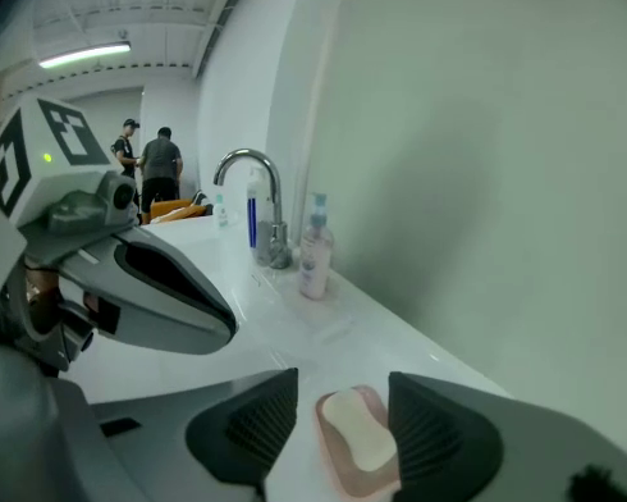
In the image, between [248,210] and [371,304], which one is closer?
[371,304]

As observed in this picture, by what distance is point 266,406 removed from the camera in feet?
0.210

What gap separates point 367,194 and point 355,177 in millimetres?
68

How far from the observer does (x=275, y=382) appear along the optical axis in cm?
7.7

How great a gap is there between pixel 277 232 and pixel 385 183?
0.293 meters

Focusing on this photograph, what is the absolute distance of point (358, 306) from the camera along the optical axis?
31.5 centimetres

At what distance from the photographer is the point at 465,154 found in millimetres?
298

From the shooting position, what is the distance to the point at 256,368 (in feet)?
1.146

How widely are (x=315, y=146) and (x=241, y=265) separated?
18.42 inches

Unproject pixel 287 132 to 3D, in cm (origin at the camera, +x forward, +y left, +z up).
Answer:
(60.0, 9.3, 38.9)

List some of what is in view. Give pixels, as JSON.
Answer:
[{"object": "pink dish", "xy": [344, 471]}]

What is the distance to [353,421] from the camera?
0.158 metres

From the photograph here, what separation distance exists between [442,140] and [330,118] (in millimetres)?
372

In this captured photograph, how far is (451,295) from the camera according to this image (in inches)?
14.20

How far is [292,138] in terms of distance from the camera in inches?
24.36

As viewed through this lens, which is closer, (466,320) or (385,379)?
(385,379)

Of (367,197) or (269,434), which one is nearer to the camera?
(269,434)

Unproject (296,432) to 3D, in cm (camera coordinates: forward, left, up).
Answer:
(16.0, 2.6, -19.7)
